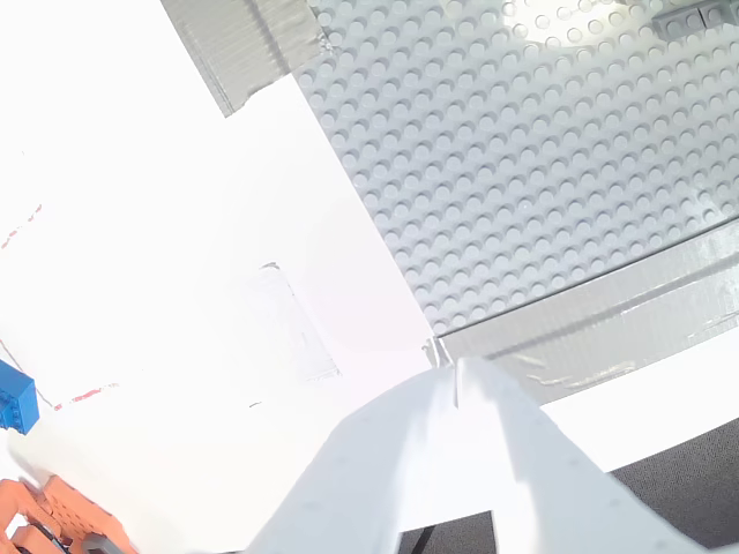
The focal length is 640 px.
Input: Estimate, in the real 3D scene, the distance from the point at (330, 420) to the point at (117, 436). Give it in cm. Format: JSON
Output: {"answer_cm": 13.1}
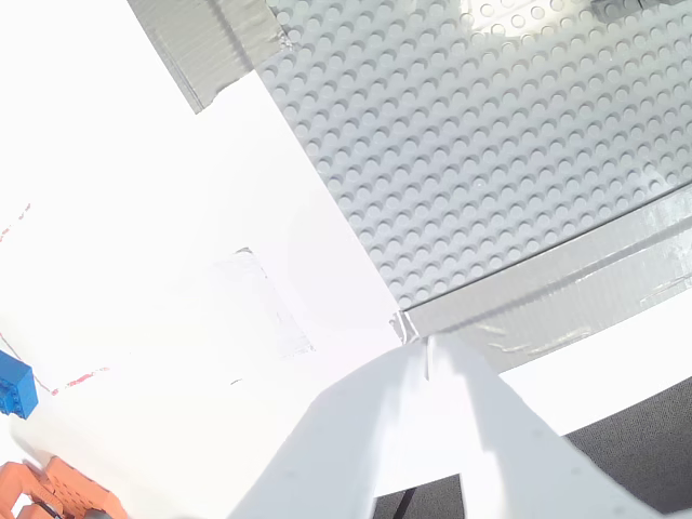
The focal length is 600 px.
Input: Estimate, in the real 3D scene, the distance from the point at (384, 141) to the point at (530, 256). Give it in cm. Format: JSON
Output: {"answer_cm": 7.4}
